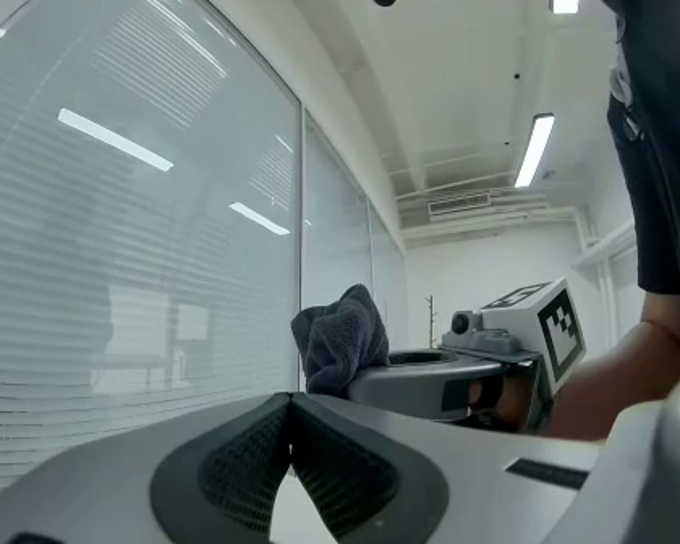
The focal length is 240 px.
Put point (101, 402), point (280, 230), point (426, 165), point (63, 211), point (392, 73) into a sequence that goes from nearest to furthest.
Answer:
1. point (63, 211)
2. point (101, 402)
3. point (280, 230)
4. point (392, 73)
5. point (426, 165)

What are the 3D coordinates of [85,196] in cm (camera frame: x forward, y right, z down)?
(27.4, -43.5, -13.9)

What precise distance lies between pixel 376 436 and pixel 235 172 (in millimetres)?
744

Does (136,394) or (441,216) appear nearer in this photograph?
(136,394)

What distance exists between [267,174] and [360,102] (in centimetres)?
204.0

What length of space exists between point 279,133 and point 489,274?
334.5cm

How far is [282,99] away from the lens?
0.95m

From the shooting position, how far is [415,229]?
3.48 meters

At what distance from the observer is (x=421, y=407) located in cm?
13.1

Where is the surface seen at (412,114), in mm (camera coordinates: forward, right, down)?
(2233, 772, -1561)

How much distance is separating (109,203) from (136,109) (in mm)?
239

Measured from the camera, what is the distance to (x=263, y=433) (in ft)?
0.25

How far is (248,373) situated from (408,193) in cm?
340.7

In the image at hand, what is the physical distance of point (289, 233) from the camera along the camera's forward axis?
2.902 feet

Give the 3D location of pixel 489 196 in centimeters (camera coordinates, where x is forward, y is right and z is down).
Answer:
(308.0, 202.4, -98.6)

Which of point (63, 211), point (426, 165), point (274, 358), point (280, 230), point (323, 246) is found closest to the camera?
point (63, 211)

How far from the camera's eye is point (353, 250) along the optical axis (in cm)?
154.0

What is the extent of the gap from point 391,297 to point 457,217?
1.69 m

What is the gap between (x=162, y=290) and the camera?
41.5 centimetres

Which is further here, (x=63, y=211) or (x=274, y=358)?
(x=274, y=358)

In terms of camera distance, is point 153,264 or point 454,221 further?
point 454,221

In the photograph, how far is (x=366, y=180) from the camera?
2.07 metres

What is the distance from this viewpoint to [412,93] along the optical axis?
2005 millimetres
